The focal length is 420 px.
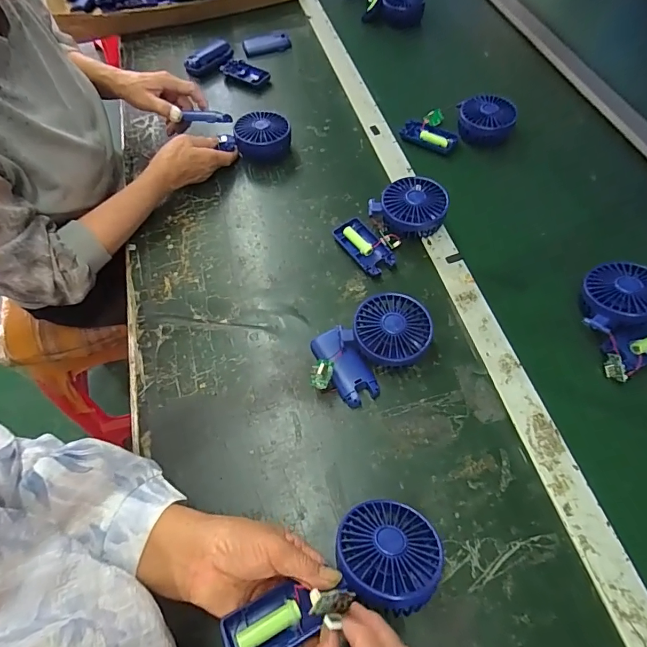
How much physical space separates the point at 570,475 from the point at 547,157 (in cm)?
62.5

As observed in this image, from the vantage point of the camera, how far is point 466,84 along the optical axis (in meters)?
0.892

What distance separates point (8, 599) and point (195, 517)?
13.2cm

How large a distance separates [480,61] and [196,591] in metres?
0.999

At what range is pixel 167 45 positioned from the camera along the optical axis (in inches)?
33.09

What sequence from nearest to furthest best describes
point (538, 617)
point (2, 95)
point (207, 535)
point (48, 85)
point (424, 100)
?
point (207, 535), point (538, 617), point (2, 95), point (48, 85), point (424, 100)

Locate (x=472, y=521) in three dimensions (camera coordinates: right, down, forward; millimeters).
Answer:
(143, 190, 402)

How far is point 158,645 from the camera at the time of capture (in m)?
0.271

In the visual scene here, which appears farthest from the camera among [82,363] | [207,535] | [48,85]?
[82,363]

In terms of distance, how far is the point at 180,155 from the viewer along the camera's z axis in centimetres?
58.1

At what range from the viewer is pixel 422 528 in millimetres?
364

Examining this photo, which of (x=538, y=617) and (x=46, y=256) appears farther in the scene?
(x=46, y=256)

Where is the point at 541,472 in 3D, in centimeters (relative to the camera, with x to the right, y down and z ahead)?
(21.7, 14.9, 41.9)

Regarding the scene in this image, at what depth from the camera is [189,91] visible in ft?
2.104

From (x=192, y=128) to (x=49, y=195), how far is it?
0.234 meters

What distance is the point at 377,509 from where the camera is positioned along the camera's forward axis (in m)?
0.382

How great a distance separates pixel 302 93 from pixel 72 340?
60.1cm

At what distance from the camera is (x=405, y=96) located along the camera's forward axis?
94.5cm

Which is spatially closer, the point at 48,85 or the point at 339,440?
the point at 339,440

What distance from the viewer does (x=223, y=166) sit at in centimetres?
64.7

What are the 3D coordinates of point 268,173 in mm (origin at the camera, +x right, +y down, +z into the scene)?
(-86, -237, 660)

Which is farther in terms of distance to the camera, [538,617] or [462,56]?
[462,56]

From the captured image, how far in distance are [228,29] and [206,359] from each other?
2.441 feet
